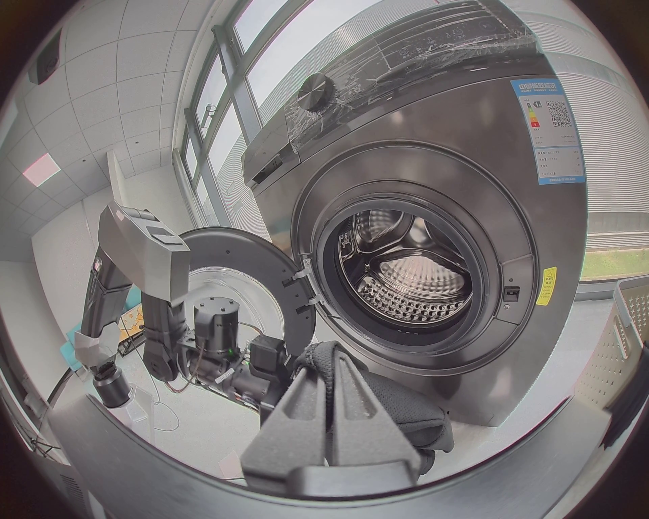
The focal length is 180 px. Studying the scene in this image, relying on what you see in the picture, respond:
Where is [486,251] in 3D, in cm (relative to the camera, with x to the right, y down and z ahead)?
(20.1, -1.0, 17.1)

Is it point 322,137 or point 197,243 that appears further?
point 197,243

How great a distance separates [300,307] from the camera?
1.348 ft

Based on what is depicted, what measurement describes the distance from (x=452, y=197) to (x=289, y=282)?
1.132 ft

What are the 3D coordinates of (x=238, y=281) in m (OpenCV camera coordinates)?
(-0.192, 0.050, 0.363)

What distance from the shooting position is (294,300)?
15.89 inches

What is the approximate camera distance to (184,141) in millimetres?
2353

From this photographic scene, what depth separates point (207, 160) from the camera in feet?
6.83

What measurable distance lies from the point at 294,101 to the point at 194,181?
12.369ft

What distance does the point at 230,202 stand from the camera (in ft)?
7.01

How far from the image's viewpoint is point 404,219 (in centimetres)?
49.4

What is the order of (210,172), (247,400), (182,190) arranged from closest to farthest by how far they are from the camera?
(247,400) < (210,172) < (182,190)

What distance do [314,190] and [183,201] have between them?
4144mm

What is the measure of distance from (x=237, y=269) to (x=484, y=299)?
448 millimetres

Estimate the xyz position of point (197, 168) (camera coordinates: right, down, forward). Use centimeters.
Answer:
(-222.4, -158.2, 244.2)

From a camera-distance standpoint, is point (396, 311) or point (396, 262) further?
point (396, 262)

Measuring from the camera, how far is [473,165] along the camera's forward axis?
0.452ft

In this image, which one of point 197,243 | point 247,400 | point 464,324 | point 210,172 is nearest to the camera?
point 247,400

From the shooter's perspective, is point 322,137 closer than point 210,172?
Yes

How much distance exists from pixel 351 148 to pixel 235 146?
192.5 cm

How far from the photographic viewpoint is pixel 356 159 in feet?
0.73

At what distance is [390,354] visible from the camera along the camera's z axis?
0.36 m

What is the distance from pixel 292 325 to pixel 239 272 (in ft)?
0.59
